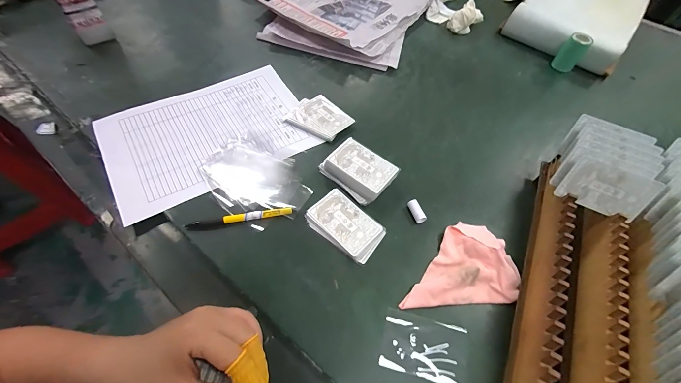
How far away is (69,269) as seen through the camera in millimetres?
1073

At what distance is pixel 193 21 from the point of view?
0.61 metres

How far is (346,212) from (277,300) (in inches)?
5.27

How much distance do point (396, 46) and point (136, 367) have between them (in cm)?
63.7

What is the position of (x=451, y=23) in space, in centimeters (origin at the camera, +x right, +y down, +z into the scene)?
(24.6, -37.1, 64.5)

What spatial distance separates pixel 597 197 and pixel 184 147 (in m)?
0.54

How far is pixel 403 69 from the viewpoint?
57.4 cm

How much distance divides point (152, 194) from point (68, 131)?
0.635ft

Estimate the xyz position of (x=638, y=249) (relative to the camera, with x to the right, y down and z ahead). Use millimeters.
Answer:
(352, 69, 344)

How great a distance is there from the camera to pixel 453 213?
1.329 ft

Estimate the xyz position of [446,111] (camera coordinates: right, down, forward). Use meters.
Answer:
(0.187, -0.140, 0.515)

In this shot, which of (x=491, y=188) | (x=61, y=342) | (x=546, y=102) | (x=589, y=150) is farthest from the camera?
(x=546, y=102)

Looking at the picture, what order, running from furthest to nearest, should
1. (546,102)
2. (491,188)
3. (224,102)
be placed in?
(546,102)
(224,102)
(491,188)

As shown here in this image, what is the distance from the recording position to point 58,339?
0.950ft

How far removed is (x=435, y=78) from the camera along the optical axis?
0.57m

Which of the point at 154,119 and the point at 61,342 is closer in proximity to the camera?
the point at 61,342

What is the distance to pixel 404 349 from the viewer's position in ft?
0.99

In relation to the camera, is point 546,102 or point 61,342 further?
point 546,102

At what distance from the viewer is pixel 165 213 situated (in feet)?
1.22

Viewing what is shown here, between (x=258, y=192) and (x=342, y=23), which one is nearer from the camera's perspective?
(x=258, y=192)

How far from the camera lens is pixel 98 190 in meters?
0.39

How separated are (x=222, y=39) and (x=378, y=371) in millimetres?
643

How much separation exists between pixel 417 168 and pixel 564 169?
174 millimetres
